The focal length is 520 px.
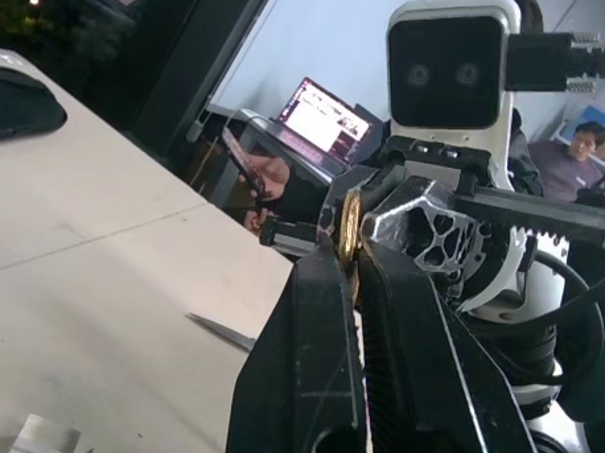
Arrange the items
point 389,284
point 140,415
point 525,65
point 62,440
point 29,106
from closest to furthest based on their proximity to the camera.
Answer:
point 389,284
point 525,65
point 62,440
point 140,415
point 29,106

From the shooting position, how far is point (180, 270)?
521 millimetres

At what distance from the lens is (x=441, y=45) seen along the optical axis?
17.4 cm

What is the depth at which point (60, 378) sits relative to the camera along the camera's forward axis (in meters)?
0.320

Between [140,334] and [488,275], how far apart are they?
0.287 meters

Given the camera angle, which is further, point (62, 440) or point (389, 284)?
point (62, 440)

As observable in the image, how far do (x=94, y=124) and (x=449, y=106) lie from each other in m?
0.639

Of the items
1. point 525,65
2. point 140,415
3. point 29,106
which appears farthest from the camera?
point 29,106

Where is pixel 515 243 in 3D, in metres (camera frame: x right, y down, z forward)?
(0.082, 0.007, 0.201)

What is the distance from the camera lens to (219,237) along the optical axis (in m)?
0.647

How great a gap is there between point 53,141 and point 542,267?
0.543 m

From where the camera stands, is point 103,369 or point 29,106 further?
point 29,106

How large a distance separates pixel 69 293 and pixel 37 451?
0.494ft

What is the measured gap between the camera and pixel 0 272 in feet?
1.212

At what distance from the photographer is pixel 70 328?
1.195ft

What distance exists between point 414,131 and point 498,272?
6.4 cm

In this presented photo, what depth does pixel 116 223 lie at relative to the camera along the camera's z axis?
52.4 cm

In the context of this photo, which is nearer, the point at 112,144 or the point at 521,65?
the point at 521,65

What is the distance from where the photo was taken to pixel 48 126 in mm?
591

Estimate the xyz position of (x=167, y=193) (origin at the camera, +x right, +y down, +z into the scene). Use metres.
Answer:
(-0.172, -0.042, 0.666)

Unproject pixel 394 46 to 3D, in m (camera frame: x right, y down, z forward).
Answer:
(0.032, -0.062, 0.182)

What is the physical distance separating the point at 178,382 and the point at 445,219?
10.99 inches

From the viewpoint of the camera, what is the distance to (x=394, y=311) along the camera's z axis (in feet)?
0.236
